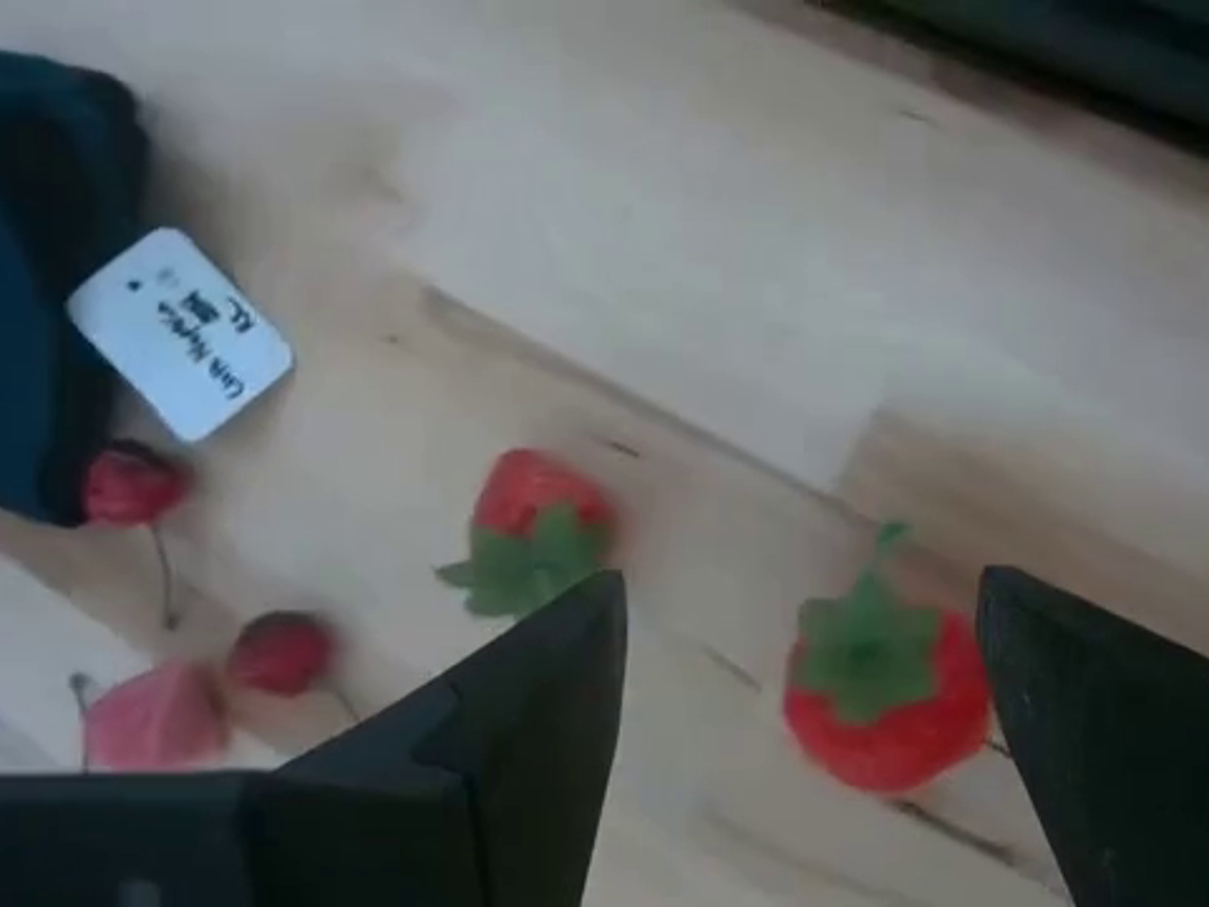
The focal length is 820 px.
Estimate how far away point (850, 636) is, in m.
0.148
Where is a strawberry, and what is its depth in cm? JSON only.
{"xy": [527, 532], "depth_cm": 16.6}
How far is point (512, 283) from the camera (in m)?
0.199
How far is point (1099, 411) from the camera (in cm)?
16.7
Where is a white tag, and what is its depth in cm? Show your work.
Pixel: (182, 331)
Edges: (114, 258), (245, 404)
Size in pixels = √((245 − 114)² + (404 − 258)²) = 196 px
Real size ≈ 5.0 cm
Depth = focal length × real size / size in pixels = 820 × 5.0 / 196 = 20.9 cm
